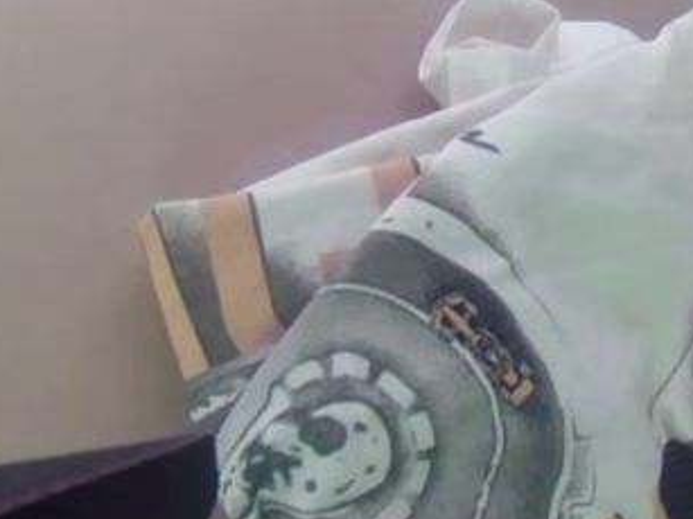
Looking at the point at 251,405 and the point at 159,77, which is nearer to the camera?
the point at 251,405

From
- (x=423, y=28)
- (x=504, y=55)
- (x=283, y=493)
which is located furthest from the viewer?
(x=423, y=28)

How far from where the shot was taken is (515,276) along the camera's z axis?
23.5 cm

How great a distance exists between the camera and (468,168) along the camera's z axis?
0.24 metres

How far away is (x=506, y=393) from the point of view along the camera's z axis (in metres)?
0.23

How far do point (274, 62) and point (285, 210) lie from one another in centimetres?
9.4

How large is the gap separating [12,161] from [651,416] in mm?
244

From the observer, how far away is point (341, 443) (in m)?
0.22

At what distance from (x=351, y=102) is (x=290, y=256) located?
9.9cm

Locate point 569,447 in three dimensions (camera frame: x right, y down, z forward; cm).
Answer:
(6.8, 5.8, 22.8)

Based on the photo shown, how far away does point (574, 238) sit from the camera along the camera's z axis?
0.778ft

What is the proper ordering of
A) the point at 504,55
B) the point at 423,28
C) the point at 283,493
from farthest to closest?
the point at 423,28, the point at 504,55, the point at 283,493

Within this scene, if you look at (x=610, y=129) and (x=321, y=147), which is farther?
(x=321, y=147)

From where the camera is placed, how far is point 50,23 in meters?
0.30

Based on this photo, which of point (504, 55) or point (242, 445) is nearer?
point (242, 445)

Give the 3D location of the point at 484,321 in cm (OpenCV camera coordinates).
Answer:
(4.1, 1.9, 23.0)

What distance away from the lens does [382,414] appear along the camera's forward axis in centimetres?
22.4

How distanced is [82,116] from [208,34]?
0.218 ft

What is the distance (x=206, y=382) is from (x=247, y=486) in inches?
1.53

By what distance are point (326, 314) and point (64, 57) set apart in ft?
0.52

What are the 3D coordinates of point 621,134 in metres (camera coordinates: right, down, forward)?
(0.088, -0.041, 0.236)

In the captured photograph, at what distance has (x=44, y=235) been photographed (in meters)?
0.27

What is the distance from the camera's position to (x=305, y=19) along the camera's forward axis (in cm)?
33.7
